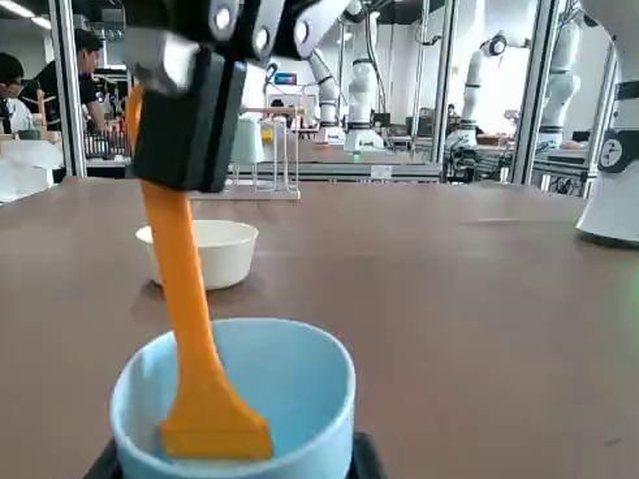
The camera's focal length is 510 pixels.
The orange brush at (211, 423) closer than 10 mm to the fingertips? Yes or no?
No
